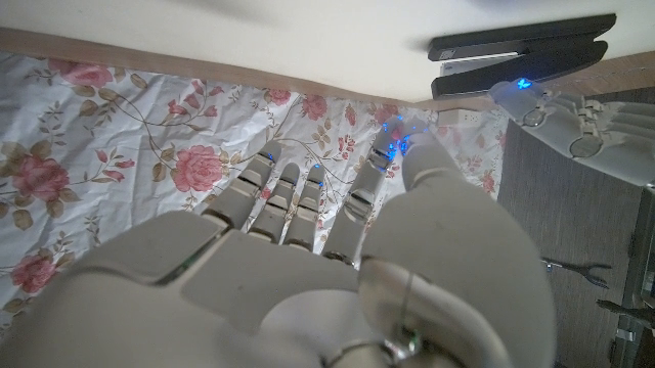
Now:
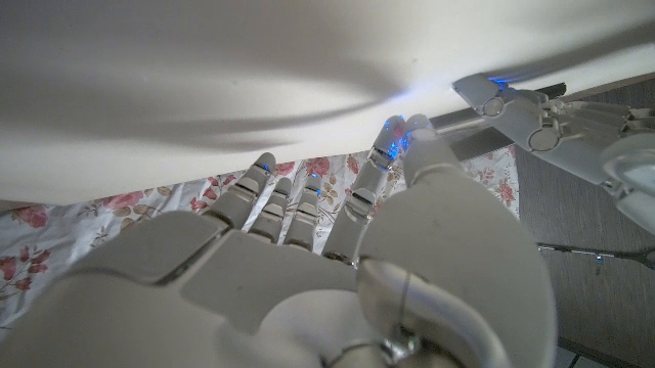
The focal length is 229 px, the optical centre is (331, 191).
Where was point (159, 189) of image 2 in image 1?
[132, 78]
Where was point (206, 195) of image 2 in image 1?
[187, 101]
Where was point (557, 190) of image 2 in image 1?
[528, 200]
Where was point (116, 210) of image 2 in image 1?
[76, 86]
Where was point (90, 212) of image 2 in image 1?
[42, 78]
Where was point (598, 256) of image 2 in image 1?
[548, 264]
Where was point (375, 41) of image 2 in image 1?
out of view
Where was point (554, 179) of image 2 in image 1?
[527, 189]
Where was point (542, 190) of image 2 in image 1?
[515, 198]
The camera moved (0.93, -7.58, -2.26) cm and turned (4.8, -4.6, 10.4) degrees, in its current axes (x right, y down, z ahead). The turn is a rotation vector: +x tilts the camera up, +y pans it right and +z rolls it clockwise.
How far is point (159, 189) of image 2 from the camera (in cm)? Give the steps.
Same point in image 1: (132, 78)
Lens distortion: small, but non-square pixels can throw off triangulation
Estimated depth ≈ 42.9 cm
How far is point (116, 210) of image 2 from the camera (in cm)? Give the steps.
Same point in image 1: (76, 86)
Lens distortion: small, but non-square pixels can throw off triangulation
Estimated depth ≈ 39.9 cm
